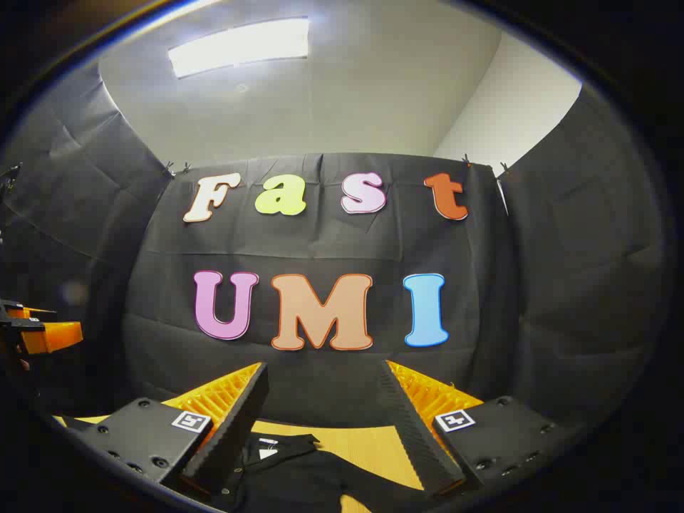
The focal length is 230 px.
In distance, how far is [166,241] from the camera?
933 mm

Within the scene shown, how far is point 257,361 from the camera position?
2.349 ft

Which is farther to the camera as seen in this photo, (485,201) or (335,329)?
(485,201)

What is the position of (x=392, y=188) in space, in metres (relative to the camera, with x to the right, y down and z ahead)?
(0.237, -0.356, 1.023)

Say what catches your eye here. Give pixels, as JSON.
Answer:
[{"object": "fluorescent light panel", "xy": [239, 47]}, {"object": "bare white ceiling", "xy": [325, 99]}]

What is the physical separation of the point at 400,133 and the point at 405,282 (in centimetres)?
214.5

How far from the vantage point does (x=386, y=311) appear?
2.586ft

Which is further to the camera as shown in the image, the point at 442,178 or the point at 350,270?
the point at 442,178

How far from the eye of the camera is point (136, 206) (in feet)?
2.86

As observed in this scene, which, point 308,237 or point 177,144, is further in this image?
point 177,144

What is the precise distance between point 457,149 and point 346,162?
56.44 inches

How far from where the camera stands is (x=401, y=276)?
84.3cm

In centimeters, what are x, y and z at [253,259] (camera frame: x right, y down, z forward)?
(-34.7, 0.8, 88.1)

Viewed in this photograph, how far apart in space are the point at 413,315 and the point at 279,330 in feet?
1.56

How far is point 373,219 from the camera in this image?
949 mm

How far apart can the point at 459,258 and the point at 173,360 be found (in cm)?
126.6

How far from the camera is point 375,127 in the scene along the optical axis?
6.924ft

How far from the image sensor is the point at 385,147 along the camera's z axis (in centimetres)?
238.6
